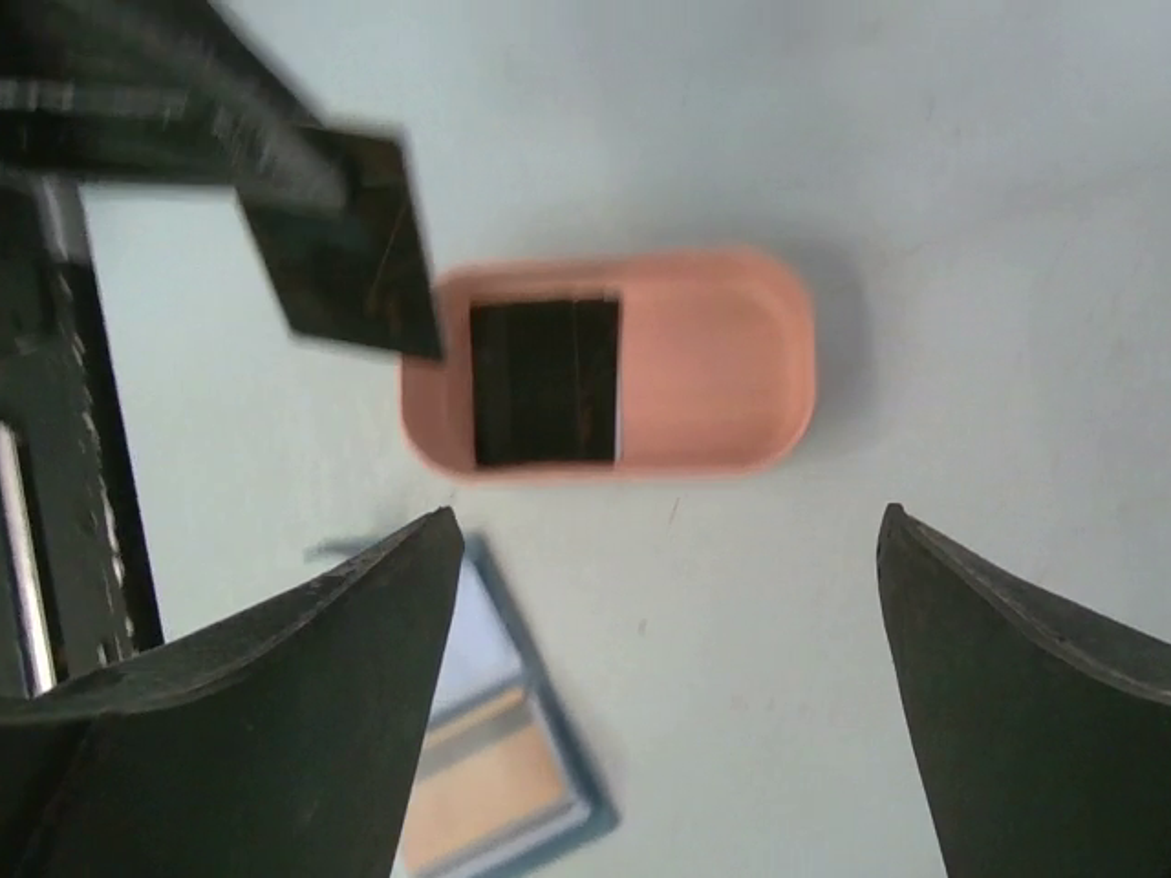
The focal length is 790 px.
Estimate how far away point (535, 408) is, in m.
0.393
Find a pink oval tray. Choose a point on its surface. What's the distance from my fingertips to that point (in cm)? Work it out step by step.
Where the fingertips would meet: pixel (665, 529), depth ≈ 14.9 cm
Pink oval tray: pixel (718, 383), depth ≈ 38.7 cm
Forward = object depth − fingertip depth = 38.7 − 14.9 = 23.8 cm
Right of the fingertips ≈ 2.3 cm
Down from the fingertips ≈ -4.4 cm
Straight-line distance = √(forward² + right² + down²) = √(23.8² + 2.3² + (-4.4)²) = 24.3 cm
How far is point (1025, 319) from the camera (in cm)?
37.9
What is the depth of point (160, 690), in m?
0.069
